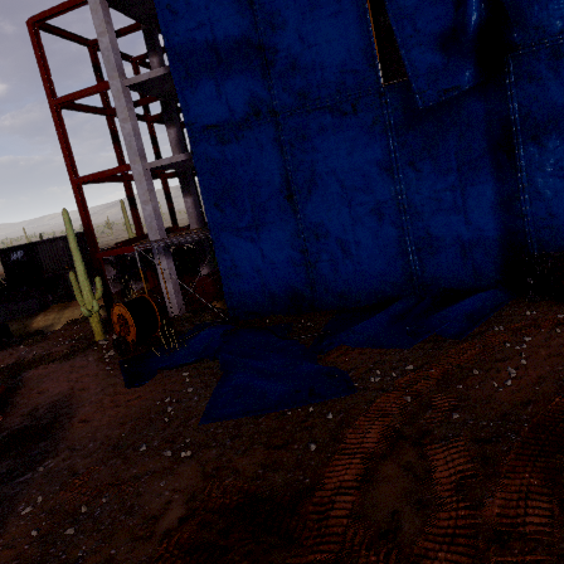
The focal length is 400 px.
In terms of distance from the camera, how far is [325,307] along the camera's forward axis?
16.6 m

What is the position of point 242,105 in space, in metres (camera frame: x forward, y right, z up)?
(15.22, -1.55, 7.00)

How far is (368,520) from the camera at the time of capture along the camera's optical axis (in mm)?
6773

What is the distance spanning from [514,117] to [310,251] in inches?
338

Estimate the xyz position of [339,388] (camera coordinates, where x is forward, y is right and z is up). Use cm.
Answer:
(1054, 147, -263)

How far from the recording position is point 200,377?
521 inches

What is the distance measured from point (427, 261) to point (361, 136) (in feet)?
17.2

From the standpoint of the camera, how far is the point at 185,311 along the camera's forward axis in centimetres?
2150

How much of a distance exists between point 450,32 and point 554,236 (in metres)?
7.75

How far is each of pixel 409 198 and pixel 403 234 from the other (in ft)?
4.54

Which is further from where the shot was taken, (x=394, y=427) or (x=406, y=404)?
(x=406, y=404)

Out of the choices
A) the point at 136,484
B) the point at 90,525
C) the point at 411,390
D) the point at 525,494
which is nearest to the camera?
the point at 525,494

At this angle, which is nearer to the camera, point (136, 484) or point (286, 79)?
point (136, 484)

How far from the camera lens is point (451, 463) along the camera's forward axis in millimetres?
7295

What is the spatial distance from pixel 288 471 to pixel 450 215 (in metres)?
10.3

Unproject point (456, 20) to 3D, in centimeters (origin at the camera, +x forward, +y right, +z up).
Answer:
(1205, 569, 852)

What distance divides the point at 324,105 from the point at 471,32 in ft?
17.4

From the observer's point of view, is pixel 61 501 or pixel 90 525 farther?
pixel 61 501

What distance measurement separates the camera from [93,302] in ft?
62.2

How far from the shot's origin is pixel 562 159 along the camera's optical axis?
1267 centimetres

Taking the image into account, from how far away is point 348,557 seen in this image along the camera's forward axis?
625 cm

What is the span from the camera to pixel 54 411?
13287 mm

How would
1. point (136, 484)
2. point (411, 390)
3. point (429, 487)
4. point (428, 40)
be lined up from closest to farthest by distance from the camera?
point (429, 487)
point (136, 484)
point (411, 390)
point (428, 40)
